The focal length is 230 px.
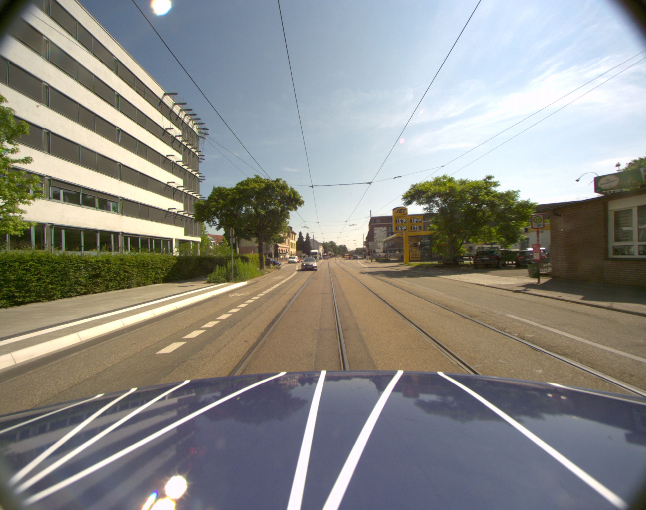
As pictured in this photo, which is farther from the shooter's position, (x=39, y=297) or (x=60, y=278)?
(x=60, y=278)

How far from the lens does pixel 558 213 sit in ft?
34.3

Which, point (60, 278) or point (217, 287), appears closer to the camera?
point (60, 278)

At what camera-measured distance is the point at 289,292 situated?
10.6 m

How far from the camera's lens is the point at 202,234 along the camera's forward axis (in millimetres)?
37630

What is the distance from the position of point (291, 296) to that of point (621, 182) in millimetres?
13155

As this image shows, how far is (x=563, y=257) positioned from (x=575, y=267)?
65 cm

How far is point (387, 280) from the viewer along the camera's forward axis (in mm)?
14629

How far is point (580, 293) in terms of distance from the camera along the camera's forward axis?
27.1 ft

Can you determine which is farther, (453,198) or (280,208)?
(280,208)

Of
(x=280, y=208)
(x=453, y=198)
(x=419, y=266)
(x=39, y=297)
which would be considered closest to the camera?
(x=39, y=297)

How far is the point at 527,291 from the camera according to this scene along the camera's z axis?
9.24 m

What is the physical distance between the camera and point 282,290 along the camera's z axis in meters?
11.1

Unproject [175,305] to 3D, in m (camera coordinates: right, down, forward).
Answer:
(-5.33, 1.72, 8.13)

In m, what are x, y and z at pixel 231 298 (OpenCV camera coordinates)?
(-3.94, 1.77, 9.68)

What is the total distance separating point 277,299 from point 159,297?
5.43 metres

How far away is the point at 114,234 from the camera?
63.4ft

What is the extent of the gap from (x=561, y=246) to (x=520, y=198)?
12346 millimetres

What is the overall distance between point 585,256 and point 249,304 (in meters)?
14.0

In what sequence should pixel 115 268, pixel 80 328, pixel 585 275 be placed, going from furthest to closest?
pixel 115 268 → pixel 585 275 → pixel 80 328

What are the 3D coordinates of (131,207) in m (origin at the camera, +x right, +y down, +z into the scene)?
(-17.98, -4.66, 21.17)

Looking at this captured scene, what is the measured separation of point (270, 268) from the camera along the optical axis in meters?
28.2

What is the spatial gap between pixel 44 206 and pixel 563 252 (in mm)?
29531
